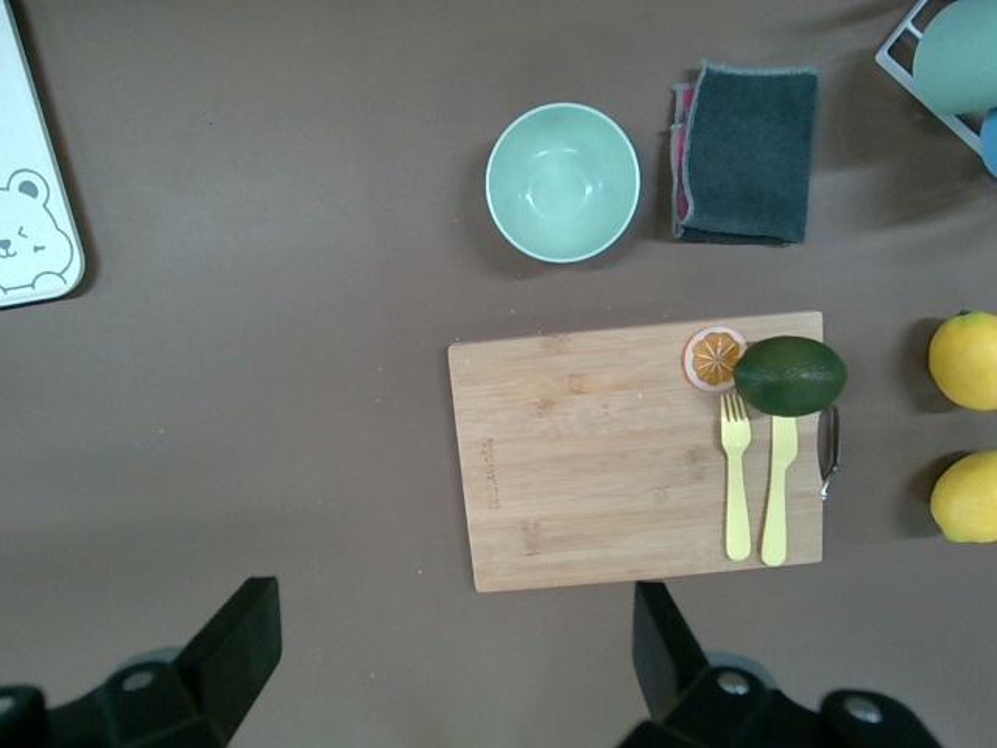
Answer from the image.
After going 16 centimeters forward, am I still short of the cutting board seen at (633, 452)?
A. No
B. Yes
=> B. Yes
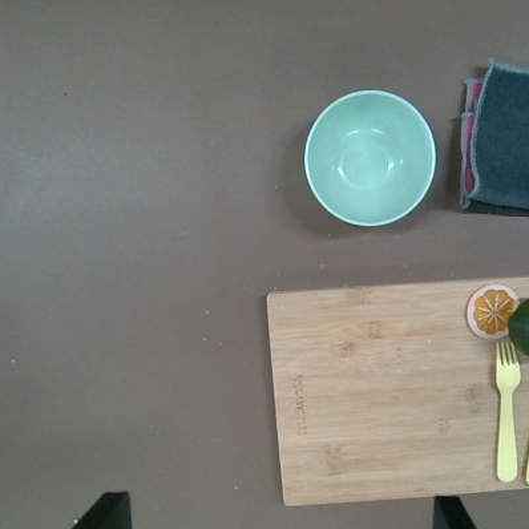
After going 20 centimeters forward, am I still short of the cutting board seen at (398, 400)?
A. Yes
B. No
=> A. Yes
